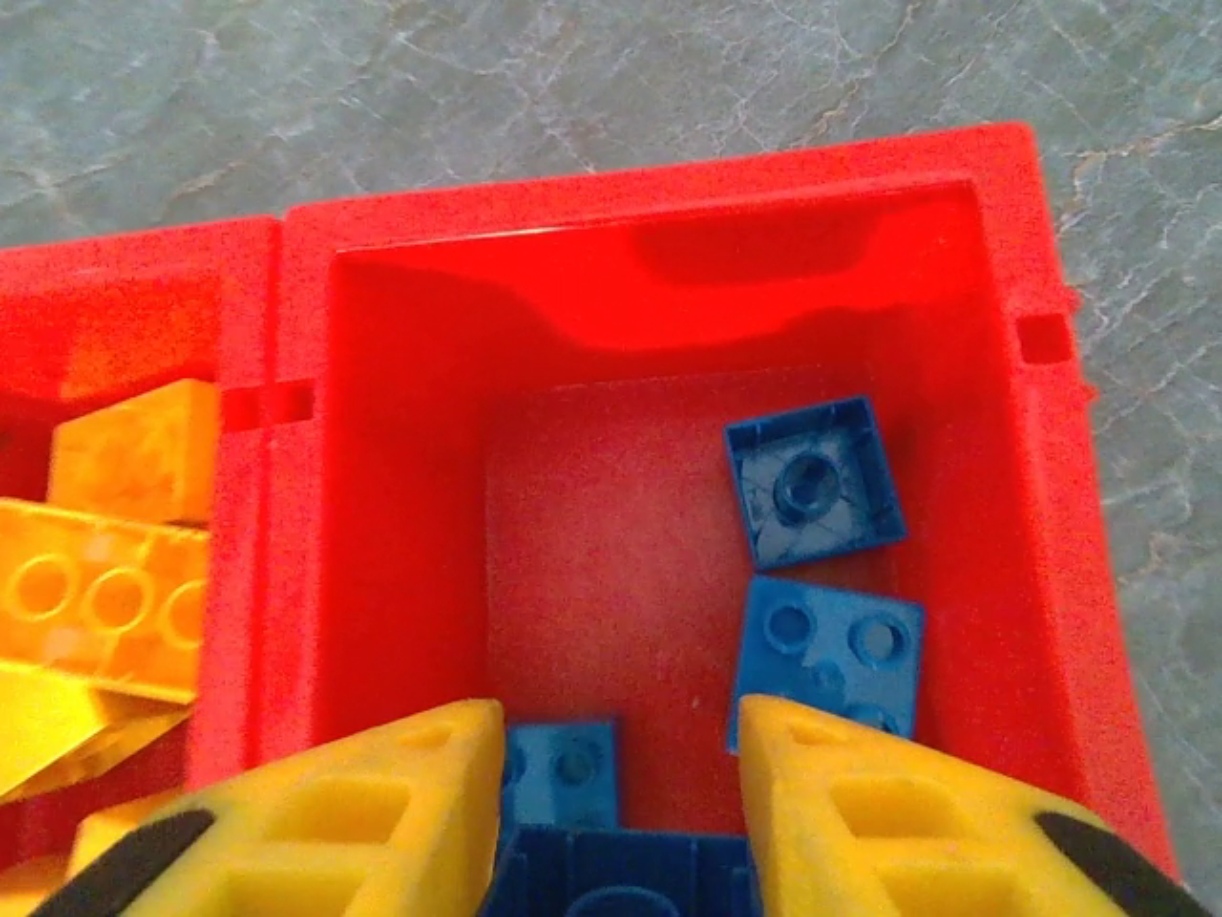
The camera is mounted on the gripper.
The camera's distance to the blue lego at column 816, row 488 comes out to sixteen centimetres.
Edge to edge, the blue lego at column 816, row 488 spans three centimetres.
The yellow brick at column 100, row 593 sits fifteen centimetres from the camera.
